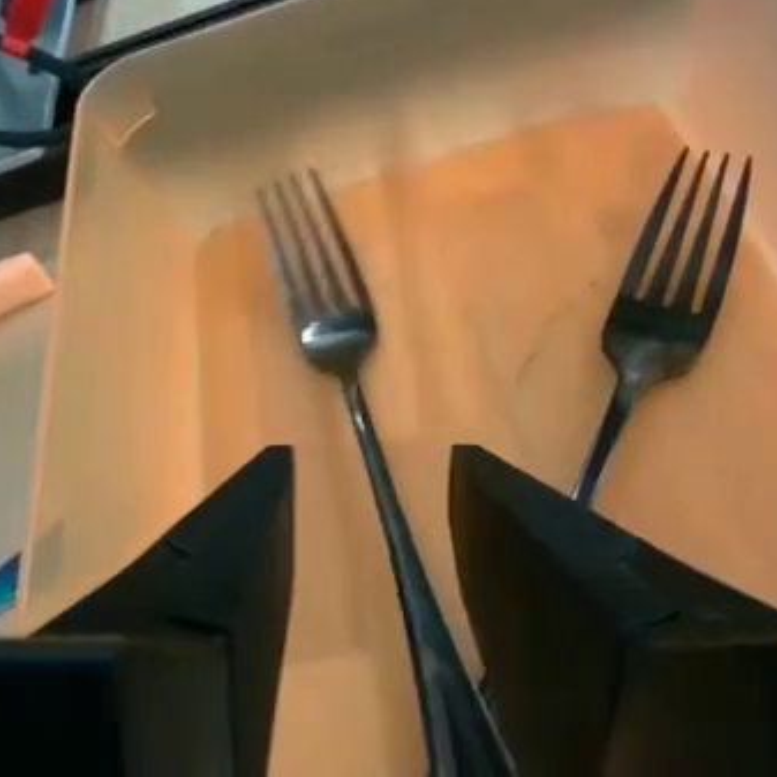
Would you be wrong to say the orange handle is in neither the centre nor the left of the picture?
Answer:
yes
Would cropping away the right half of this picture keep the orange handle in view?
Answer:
yes
